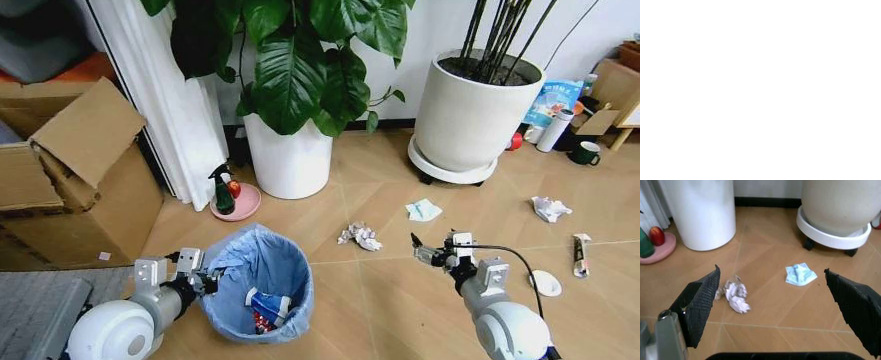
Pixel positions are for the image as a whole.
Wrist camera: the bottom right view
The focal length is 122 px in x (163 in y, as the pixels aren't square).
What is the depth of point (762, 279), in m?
0.58
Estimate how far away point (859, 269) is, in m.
0.62
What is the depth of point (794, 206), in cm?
102.5
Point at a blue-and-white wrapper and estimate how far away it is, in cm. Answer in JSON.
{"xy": [801, 273], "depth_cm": 57.6}
